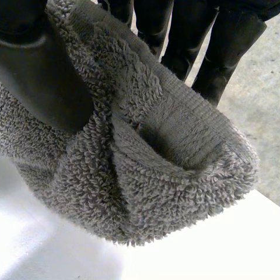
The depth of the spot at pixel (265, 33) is 0.569 m.
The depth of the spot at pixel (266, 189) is 0.638 m.
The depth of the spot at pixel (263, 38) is 0.572 m.
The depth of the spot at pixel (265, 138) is 0.615 m.
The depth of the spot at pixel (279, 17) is 0.554 m.
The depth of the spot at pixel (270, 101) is 0.594 m.
